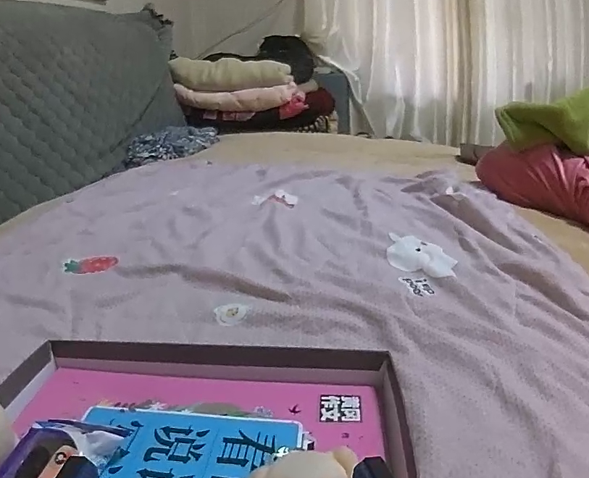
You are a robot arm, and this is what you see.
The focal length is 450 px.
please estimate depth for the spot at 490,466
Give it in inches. 9.8 inches
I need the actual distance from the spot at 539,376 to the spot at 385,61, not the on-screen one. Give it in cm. 252.8 centimeters
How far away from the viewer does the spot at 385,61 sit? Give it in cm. 253.7 centimeters
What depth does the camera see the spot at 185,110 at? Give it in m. 1.853 meters
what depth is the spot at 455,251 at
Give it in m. 0.581 meters
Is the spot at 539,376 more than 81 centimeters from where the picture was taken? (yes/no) No
